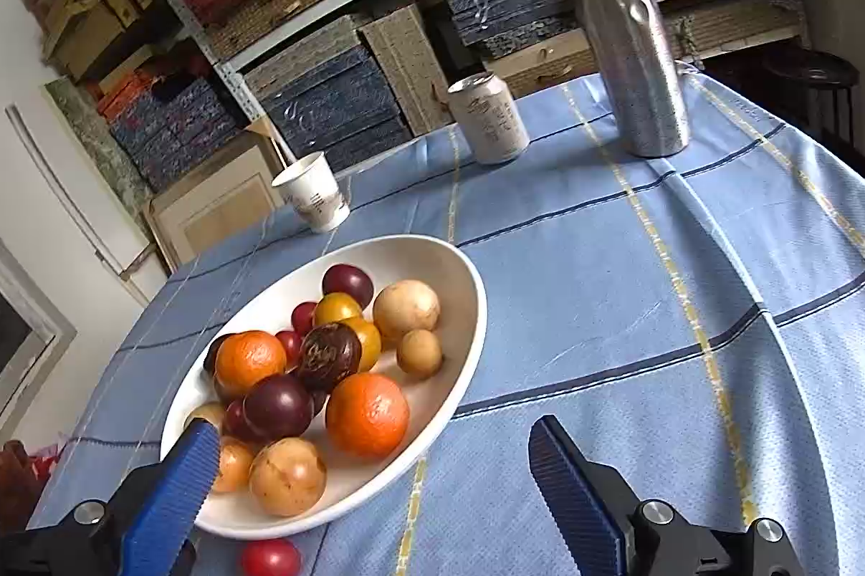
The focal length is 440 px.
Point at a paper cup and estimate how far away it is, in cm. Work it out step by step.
Position in the image: (307, 185)
Opposite edges: (296, 211), (334, 176)
Size in pixels = √((334 − 296)² + (211 − 176)²) = 52 px
Real size ≈ 6.2 cm
Depth = focal length × real size ÷ size in pixels = 440 × 6.2 ÷ 52 = 52.5 cm
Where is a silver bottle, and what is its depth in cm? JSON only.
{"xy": [618, 11], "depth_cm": 24.5}
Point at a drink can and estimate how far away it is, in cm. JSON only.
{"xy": [482, 107], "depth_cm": 39.7}
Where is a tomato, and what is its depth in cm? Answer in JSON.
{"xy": [267, 563], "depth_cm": 18.8}
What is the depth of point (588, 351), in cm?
22.0
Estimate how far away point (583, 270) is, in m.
0.27
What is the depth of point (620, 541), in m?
0.06
